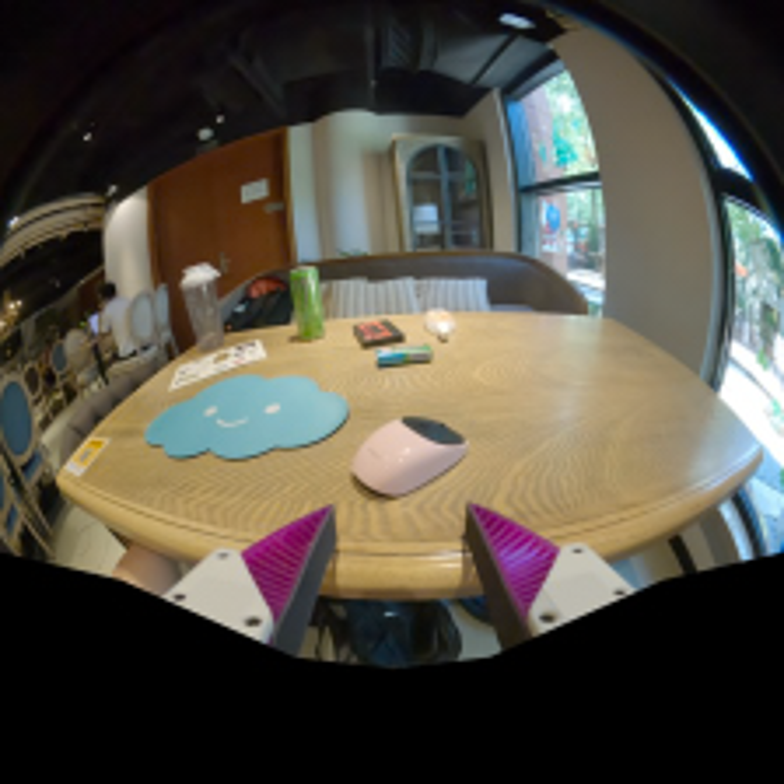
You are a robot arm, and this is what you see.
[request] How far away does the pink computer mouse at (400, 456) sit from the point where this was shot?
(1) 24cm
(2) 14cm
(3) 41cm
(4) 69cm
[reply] 1
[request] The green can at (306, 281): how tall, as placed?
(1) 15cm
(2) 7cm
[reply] 1
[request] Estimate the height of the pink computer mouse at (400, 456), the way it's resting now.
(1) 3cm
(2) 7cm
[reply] 1
